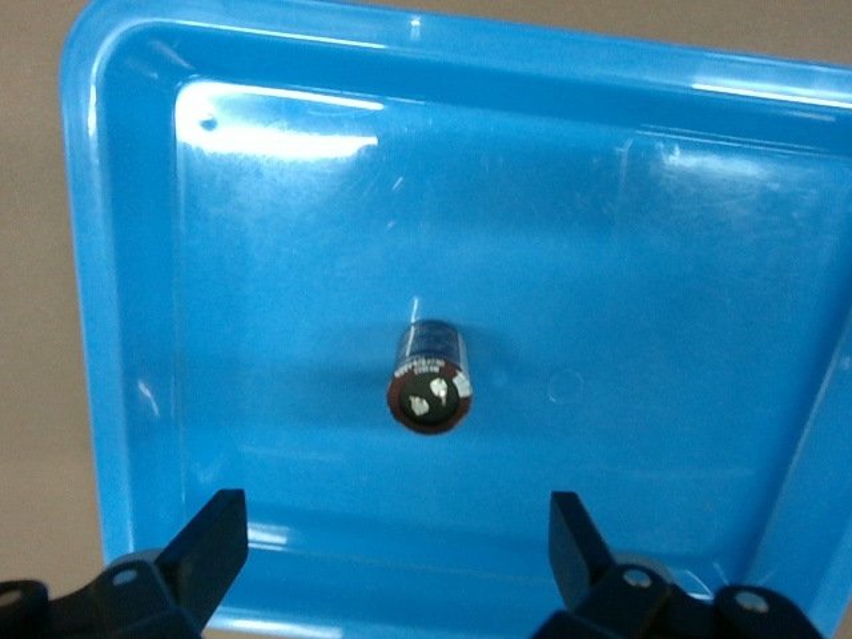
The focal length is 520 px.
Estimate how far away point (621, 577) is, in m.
0.105
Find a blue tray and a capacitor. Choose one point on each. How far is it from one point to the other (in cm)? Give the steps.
Blue tray: pixel (302, 179), depth ≈ 20.4 cm
Capacitor: pixel (430, 392), depth ≈ 18.2 cm
Offset across the image ≈ 9.6 cm
Depth offset = 20.4 - 18.2 = 2.2 cm
Straight-line distance = √(offset across the image² + depth offset²) = √(9.6² + 2.2²) = 9.8 cm
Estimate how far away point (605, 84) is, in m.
0.168
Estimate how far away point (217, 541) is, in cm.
13.1
